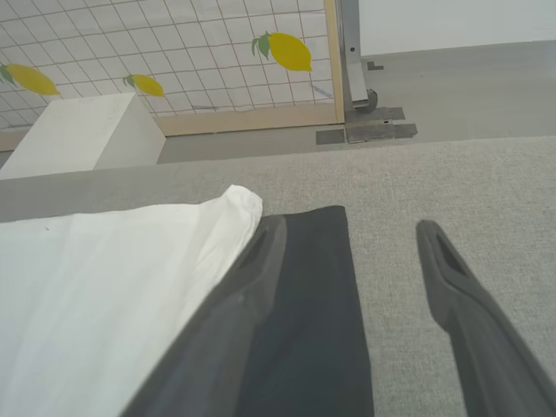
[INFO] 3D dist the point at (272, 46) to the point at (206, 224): 0.50 m
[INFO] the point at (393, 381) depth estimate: 0.17 m
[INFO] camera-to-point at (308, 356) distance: 0.18 m
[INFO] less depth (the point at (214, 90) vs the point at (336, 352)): the point at (336, 352)
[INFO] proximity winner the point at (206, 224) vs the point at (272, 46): the point at (206, 224)
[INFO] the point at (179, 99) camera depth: 0.77 m
